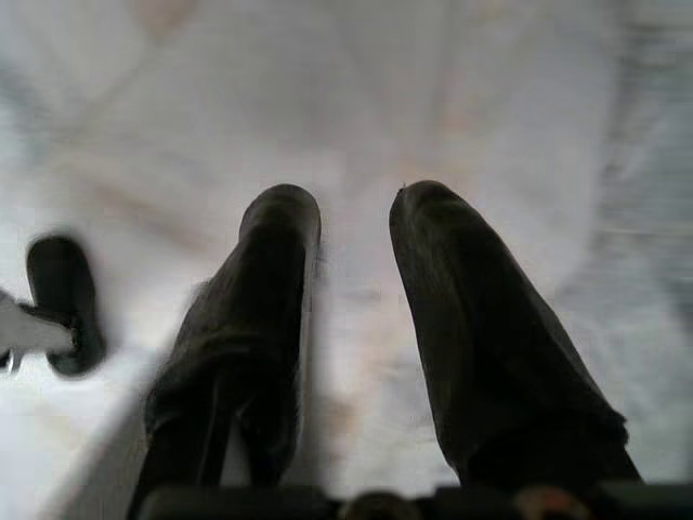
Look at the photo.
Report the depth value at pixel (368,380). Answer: 0.662 m
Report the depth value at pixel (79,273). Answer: 0.587 m
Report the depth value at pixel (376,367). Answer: 0.658 m
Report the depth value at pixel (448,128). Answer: 0.608 m
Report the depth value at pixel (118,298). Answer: 0.610 m
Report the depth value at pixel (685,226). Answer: 0.837 m
